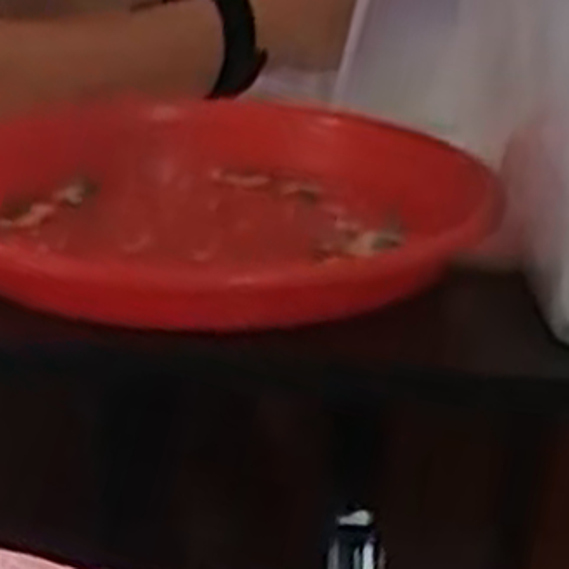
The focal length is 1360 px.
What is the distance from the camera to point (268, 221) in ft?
2.080

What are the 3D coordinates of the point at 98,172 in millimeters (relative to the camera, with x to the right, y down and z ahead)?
(-88, -53, 645)

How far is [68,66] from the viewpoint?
67.8 cm

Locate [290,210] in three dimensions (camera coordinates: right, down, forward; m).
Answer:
(0.002, -0.033, 0.631)

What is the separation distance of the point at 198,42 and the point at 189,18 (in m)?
0.015

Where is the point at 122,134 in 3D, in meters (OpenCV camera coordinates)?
(-0.077, -0.071, 0.652)

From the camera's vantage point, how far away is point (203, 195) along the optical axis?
648 mm

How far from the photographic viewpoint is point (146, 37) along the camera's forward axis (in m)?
0.693

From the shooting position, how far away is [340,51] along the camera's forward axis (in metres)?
0.765

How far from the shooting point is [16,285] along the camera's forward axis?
49.9 cm

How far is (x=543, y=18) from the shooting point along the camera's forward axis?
588 millimetres

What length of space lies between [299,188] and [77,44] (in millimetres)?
142

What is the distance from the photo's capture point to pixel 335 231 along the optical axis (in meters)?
0.598

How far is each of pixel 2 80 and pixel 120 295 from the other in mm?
219

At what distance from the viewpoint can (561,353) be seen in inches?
19.40
